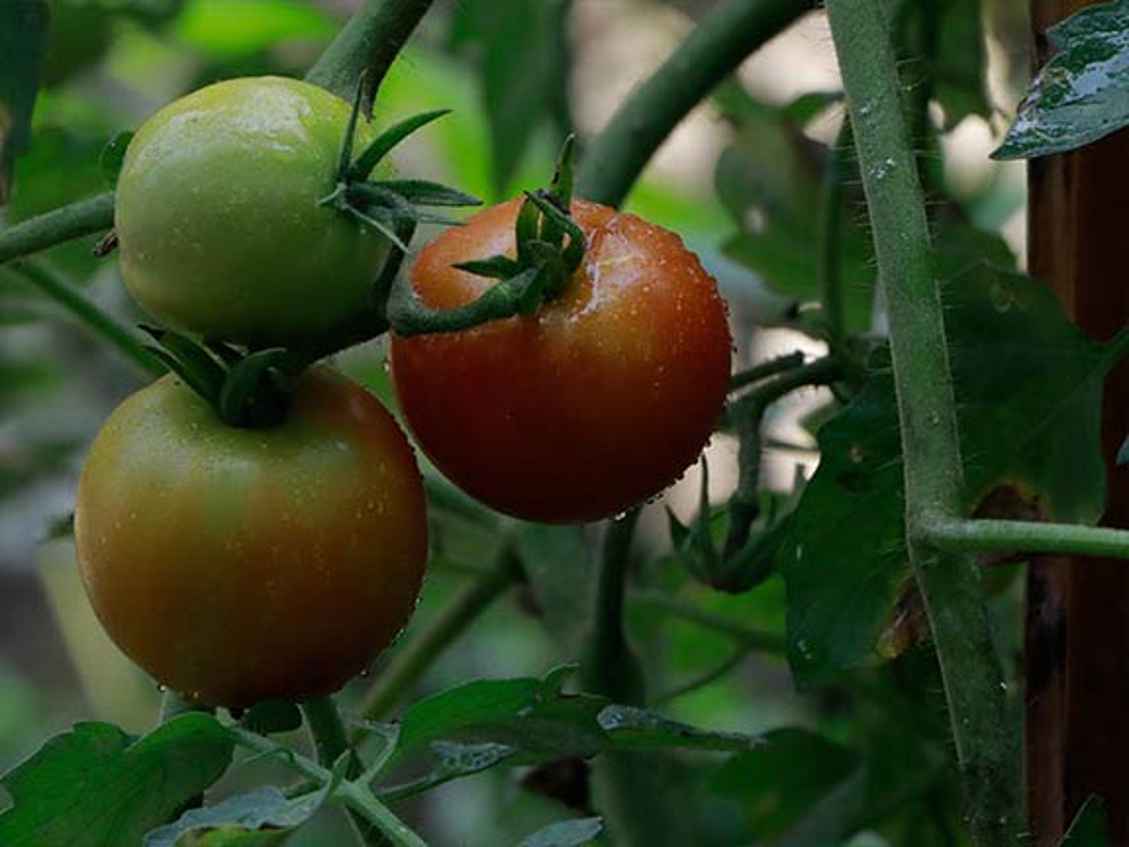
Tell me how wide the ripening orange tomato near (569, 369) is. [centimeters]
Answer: About 6.2 cm
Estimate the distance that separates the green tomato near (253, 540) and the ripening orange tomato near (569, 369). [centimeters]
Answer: About 6.6 cm
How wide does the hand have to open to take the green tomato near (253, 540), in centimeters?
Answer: About 6.5 cm
